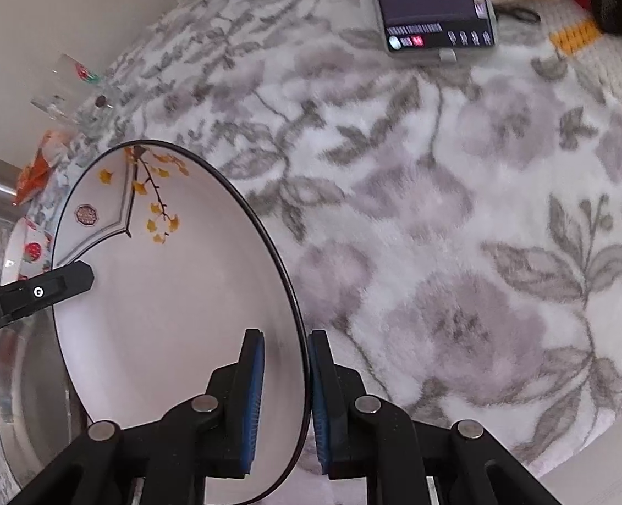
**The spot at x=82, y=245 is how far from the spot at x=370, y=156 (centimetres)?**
17.9 centimetres

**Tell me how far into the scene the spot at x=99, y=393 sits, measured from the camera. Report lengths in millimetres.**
170 millimetres

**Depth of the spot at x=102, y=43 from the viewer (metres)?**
0.438 metres

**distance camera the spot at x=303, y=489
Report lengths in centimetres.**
15.4 centimetres

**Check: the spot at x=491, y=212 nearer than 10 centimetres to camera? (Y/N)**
N

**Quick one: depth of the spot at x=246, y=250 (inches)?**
5.2 inches

